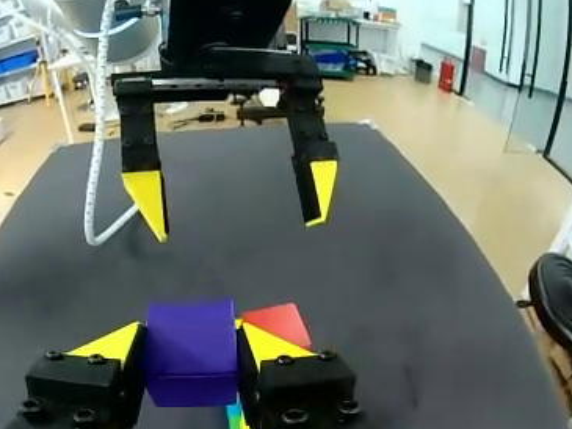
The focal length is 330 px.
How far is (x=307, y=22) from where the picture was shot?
3.62 metres

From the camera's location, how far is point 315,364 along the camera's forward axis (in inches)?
2.98

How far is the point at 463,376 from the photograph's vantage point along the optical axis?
259mm

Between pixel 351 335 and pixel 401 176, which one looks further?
pixel 401 176

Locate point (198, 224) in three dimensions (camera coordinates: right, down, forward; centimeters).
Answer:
(-10.8, 1.3, 40.1)

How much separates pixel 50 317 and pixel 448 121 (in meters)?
3.48

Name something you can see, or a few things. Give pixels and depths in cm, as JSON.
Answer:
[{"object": "red cube", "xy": [279, 321], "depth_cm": 16.8}, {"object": "purple cube", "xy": [190, 351], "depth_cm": 9.2}]

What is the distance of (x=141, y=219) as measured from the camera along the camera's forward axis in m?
0.40

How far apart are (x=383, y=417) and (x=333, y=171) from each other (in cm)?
20.3

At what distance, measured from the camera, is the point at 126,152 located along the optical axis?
0.16 m

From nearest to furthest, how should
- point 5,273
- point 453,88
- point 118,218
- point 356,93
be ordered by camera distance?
point 5,273 → point 118,218 → point 356,93 → point 453,88

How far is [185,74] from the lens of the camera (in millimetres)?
182

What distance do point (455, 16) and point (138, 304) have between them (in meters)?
5.07

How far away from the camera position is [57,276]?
0.31m

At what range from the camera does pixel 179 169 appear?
1.639 ft

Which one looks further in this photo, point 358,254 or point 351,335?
point 358,254

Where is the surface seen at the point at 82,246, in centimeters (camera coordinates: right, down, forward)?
(-24.6, 4.1, 34.9)

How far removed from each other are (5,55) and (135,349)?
495.5 centimetres
